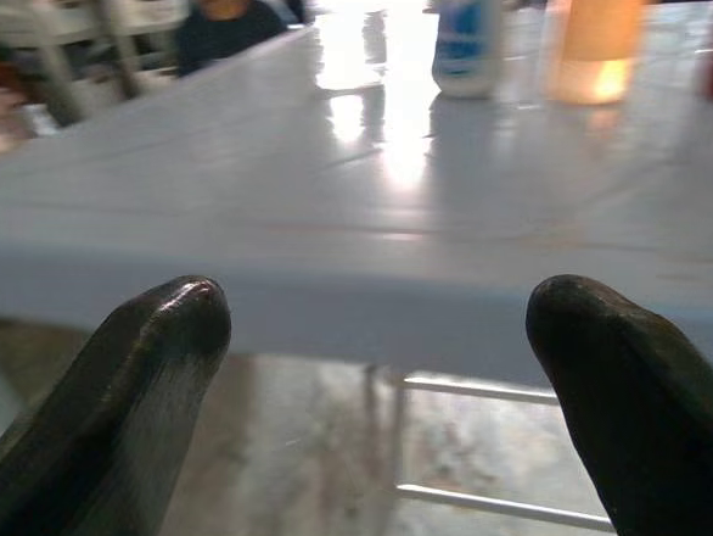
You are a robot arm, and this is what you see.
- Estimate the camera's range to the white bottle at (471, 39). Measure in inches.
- 12.8 inches
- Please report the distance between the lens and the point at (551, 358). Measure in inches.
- 3.8 inches
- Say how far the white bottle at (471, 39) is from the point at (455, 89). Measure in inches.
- 1.3 inches
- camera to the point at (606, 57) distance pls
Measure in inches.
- 12.2 inches
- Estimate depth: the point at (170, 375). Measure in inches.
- 2.9 inches
